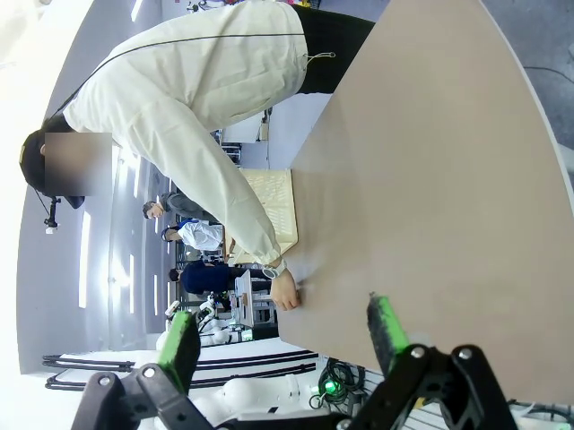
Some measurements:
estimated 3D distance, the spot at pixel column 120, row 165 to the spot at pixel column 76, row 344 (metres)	2.81
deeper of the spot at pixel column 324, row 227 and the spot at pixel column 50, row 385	spot at pixel column 50, row 385
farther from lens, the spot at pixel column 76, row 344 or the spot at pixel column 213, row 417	spot at pixel column 76, row 344
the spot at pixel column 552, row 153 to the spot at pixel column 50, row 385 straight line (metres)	2.27
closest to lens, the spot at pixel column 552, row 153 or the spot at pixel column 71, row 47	spot at pixel column 552, row 153
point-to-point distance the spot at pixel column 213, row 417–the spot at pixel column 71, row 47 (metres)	3.25
